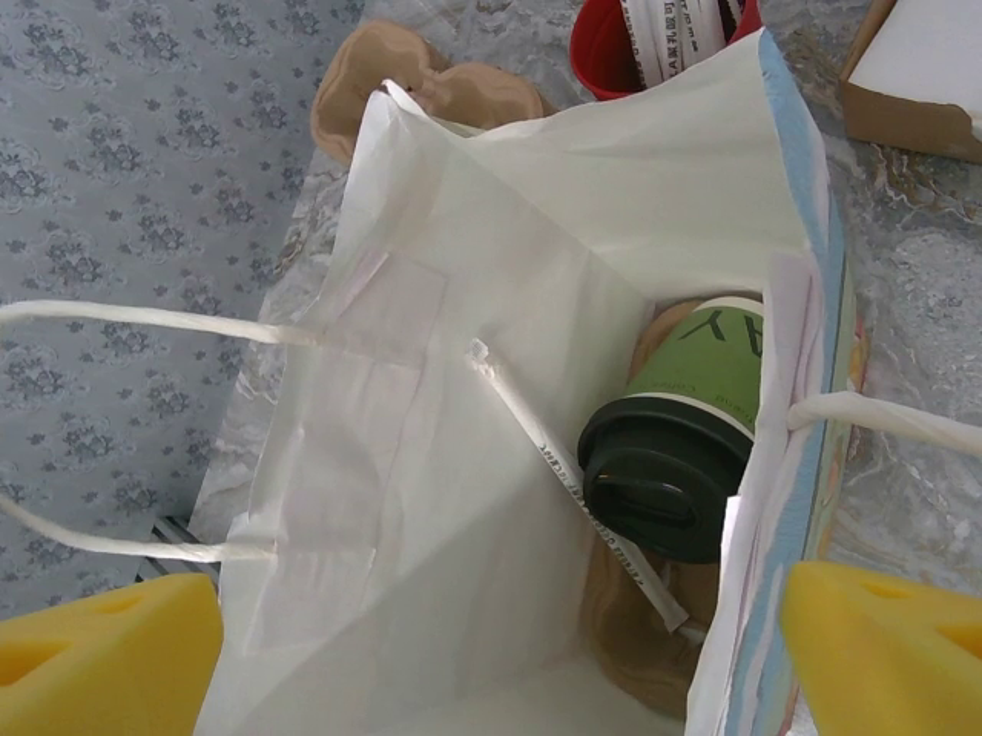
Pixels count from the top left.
(1) State whether the gripper appears to the left or right of the takeout coffee @ column 675, row 462 in the photo.
Solution: Left
(2) If the wrapped white stick @ column 560, row 462 stays perfectly still, does the gripper have to move to the right to line up with it?
Solution: Yes
